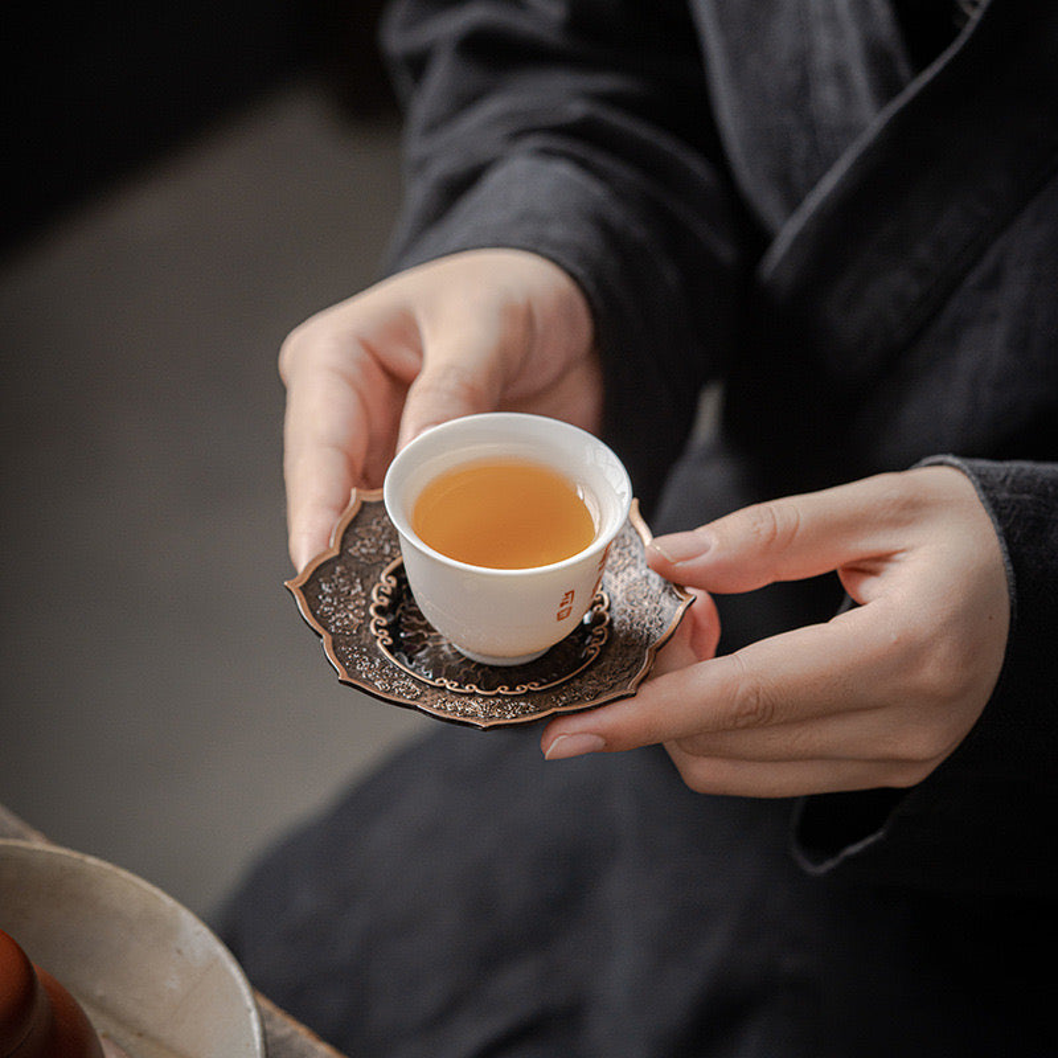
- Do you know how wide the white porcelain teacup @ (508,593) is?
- roughly 66 mm
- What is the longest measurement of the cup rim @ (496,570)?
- roughly 63 mm
